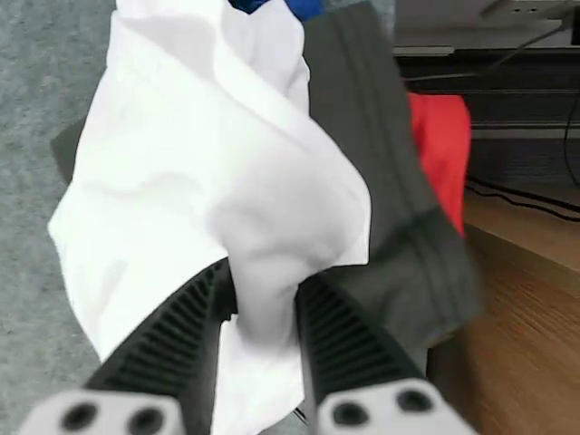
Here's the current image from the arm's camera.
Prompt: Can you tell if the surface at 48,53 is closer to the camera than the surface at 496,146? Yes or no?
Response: Yes.

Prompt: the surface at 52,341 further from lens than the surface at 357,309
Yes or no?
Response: Yes.

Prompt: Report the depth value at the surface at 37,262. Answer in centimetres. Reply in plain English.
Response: It's 27.0cm away.

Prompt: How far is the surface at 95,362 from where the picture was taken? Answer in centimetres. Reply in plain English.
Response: 28.2cm.

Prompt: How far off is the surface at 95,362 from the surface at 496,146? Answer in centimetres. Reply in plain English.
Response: Best guess: 97.2cm.

